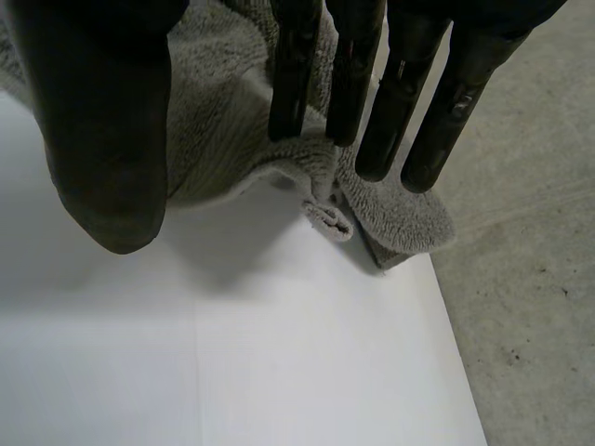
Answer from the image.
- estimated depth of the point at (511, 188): 0.591 meters
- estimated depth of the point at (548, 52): 0.609 meters
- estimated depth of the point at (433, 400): 0.435 meters
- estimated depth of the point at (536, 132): 0.589 meters
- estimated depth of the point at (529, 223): 0.566 meters
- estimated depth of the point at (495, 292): 0.570 meters
